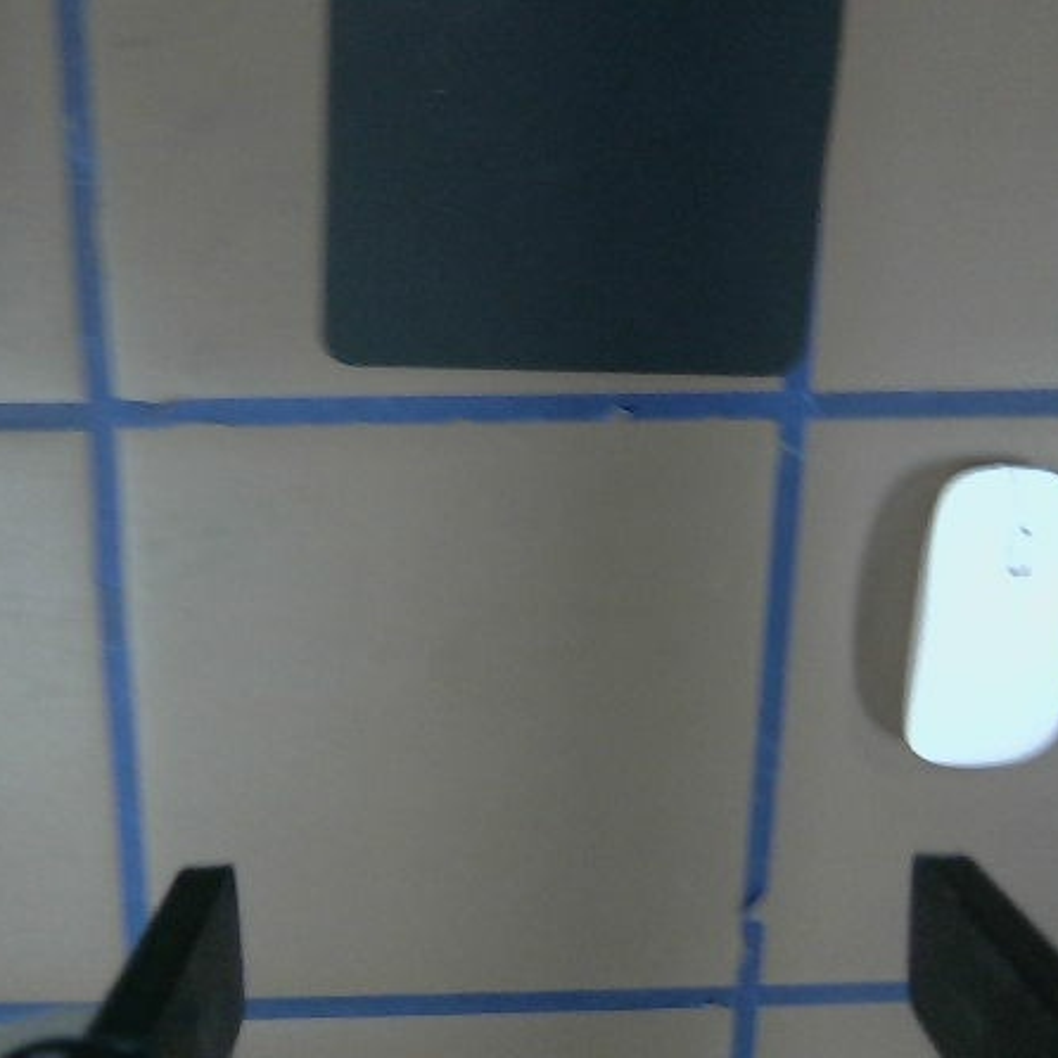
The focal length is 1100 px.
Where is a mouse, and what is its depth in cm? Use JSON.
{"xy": [1011, 546], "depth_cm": 37.3}
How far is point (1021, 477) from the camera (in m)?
0.38
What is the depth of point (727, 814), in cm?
41.8
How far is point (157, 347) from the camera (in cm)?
37.1
